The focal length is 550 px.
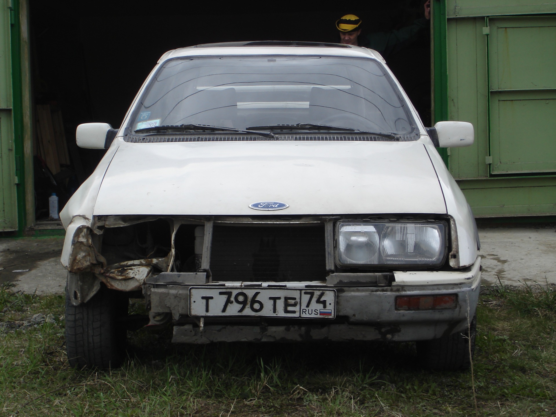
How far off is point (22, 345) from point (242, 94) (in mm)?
1784

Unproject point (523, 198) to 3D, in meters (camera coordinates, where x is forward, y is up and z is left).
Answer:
(5.77, 0.11, -2.60)

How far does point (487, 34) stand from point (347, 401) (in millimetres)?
4714

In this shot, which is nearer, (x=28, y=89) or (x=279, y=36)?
(x=28, y=89)

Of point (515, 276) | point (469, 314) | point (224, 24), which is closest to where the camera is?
point (469, 314)

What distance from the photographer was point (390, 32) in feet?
21.7

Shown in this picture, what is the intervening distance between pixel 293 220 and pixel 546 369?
144cm

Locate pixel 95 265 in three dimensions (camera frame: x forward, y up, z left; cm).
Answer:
(213, -22, 71)

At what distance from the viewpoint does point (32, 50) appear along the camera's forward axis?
8.23 m

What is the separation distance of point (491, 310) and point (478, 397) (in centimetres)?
123

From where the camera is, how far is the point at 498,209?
19.0 ft

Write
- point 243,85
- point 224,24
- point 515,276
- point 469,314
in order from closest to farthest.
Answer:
point 469,314
point 243,85
point 515,276
point 224,24

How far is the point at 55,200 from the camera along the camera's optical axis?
20.7ft

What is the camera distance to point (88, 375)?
2422 mm

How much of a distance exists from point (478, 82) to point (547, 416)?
4326mm

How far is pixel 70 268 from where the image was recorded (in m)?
2.10

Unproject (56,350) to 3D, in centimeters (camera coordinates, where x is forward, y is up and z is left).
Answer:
(280, -73, 114)

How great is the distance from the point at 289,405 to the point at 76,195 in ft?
4.15

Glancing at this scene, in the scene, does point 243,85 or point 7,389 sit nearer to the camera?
point 7,389

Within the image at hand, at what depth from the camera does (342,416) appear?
207 centimetres

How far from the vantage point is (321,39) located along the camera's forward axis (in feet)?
36.9

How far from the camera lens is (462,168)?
5.78m
